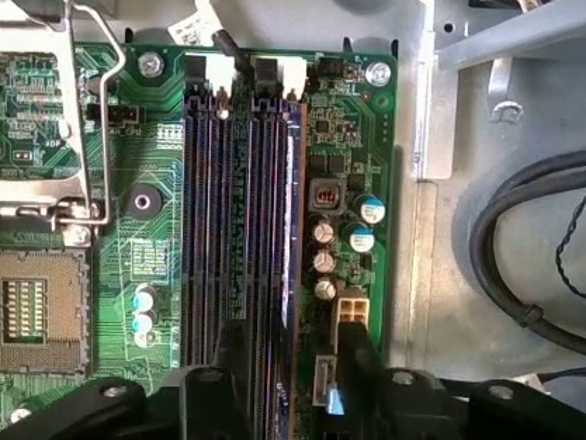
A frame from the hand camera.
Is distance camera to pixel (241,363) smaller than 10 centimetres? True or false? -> False.
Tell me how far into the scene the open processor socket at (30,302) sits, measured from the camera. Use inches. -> Depth: 6.9 inches.
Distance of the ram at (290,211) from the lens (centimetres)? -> Maybe 17.3 centimetres.
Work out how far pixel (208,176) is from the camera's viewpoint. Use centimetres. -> Looks like 17.0 centimetres.
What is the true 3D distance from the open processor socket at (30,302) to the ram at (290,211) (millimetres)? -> 89 millimetres or so.
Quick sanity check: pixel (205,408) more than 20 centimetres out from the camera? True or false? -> False.
